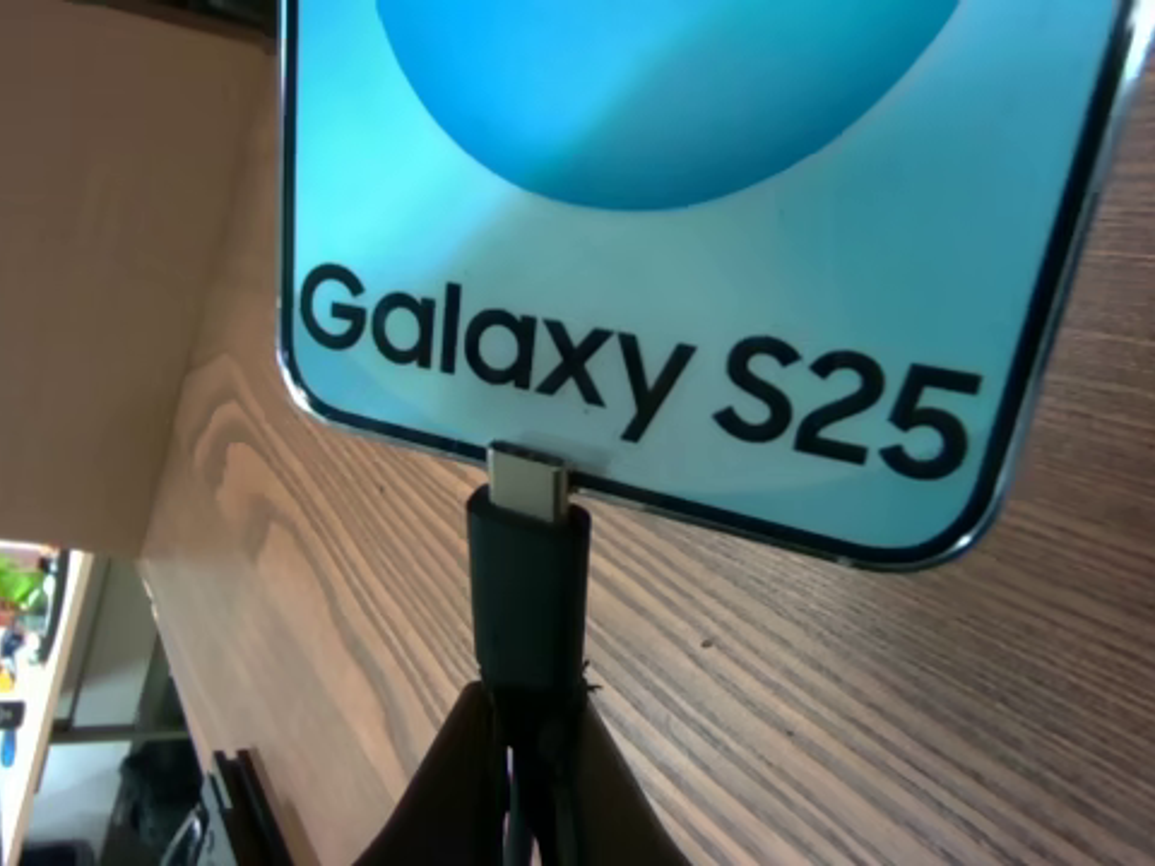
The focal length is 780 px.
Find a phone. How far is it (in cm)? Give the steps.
Position in the image: (686, 227)
Edges: (282, 285), (1067, 285)
Apparent size = 1067 - 282 = 785 px
Physical size ≈ 7.1 cm
Distance = focal length * physical size / apparent size = 780 * 7.1 / 785 = 7.1 cm
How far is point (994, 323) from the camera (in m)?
0.06
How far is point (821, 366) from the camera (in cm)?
6.3
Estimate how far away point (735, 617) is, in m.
0.19
